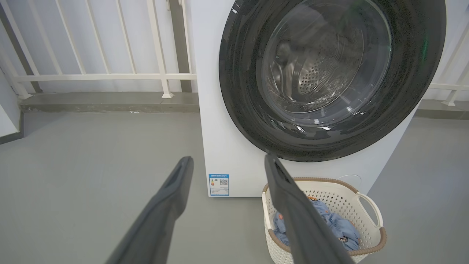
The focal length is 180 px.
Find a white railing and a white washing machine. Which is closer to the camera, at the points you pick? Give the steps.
White railing: at (174, 76), depth ≈ 121.8 cm
White washing machine: at (316, 67), depth ≈ 44.7 cm
Depths: 44.7 < 121.8
Answer: white washing machine
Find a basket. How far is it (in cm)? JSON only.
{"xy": [336, 193], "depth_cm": 54.9}
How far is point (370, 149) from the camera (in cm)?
52.3
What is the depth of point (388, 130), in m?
0.44
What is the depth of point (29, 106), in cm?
115.7
